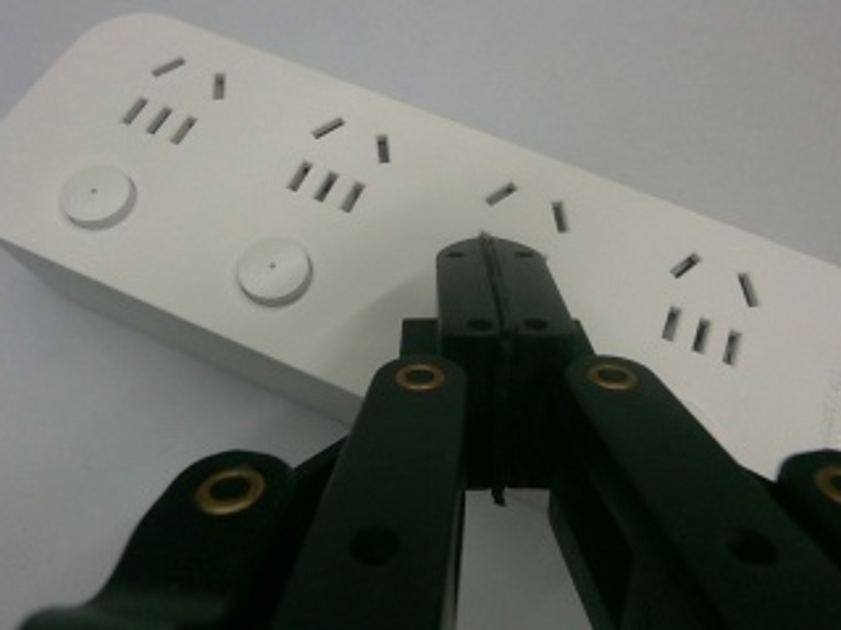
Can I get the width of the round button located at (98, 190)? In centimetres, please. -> about 1.5 centimetres
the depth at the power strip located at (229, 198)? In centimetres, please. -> about 12.3 centimetres
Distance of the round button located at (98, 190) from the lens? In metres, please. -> about 0.120 metres
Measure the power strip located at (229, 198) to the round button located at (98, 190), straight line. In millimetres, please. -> about 27 millimetres
